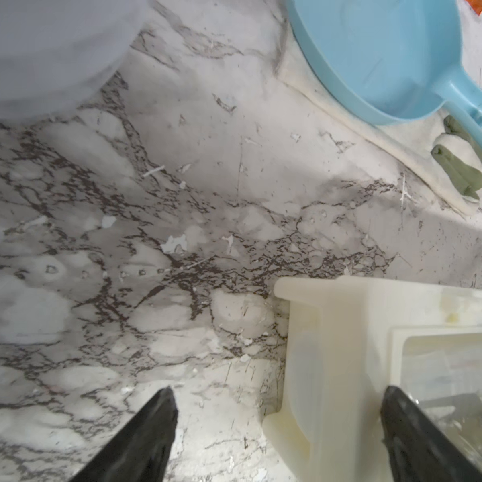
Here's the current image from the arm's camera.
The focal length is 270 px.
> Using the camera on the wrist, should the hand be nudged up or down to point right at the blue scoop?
Up.
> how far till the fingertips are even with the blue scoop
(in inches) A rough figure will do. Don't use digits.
Seven inches.
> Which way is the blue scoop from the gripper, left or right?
Right.
